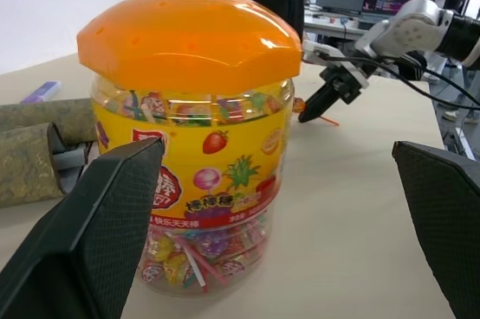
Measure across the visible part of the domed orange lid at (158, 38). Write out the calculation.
Physical size ≈ 12.1 cm
Opposite edges: (79, 33), (299, 47)
Size in pixels = sqrt((299 - 79)^2 + (47 - 33)^2) = 220 px
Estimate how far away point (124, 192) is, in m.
0.072
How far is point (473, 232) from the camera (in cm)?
6.6
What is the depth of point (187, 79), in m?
0.162
